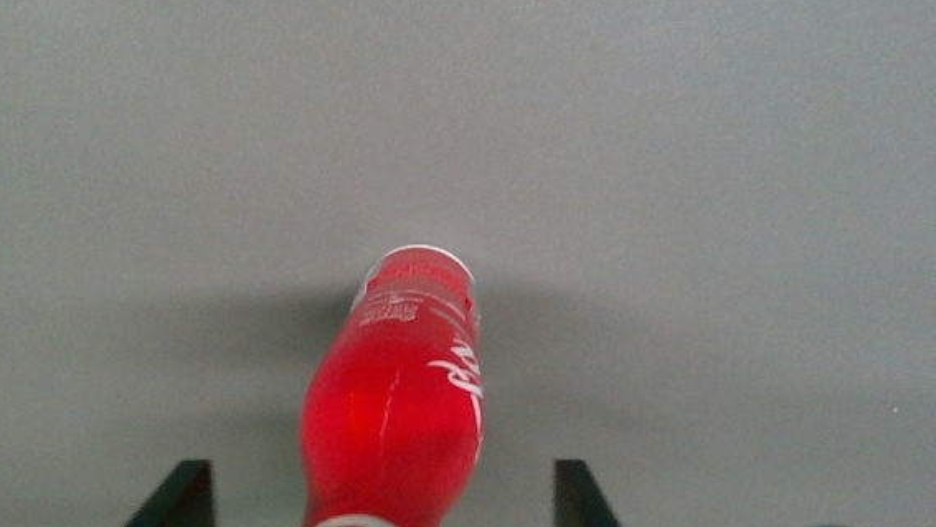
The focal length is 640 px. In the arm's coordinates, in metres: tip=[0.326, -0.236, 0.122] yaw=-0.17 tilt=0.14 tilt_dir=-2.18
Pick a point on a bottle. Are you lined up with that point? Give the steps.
Bottle: pixel (393, 413)
Going straight down, the gripper lands at: (412, 300)
Error right in the picture ~ 0.007 m (measured parallel to the ground, though from here the point appears left of the landing spot)
Error up in the picture ~ 0.020 m (measured parallel to the ground, though from here the point appears below the landing spot)
Picture right, in the arm's axes = (cos(yaw), sin(yaw)) = (cos(-0.17), sin(-0.17)) = (0.986, -0.169)
Picture up, in the arm's axes = (-sin(yaw), cos(yaw)) = (0.169, 0.986)
Move = error right * picture right + error up * picture up = 0.007 * (0.986, -0.169) + 0.020 * (0.169, 0.986) = (0.010, 0.019) m
Goal = tip + move = (0.326, -0.236) + (0.010, 0.019) = (0.336, -0.217) m
Length of the move = sqrt(0.010**2 + 0.019**2) = 0.021 m
Lined up (within 0.02 m)? 0.021 >= 0.02, so no
